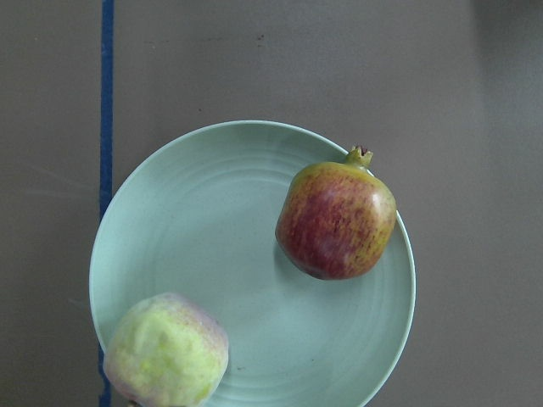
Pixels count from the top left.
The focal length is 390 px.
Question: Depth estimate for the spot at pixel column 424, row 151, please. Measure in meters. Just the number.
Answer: 0.304

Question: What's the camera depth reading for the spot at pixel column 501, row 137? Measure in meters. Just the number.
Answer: 0.301

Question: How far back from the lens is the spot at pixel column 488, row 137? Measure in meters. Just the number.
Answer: 0.302

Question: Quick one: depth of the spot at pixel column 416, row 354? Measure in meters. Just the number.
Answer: 0.296

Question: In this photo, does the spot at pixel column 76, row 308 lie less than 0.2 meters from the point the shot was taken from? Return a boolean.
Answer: False

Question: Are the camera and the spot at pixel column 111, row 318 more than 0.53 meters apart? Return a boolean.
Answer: False

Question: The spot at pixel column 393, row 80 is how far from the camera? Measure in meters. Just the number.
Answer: 0.308

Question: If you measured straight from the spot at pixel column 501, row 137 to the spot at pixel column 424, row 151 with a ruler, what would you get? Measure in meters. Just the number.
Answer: 0.059

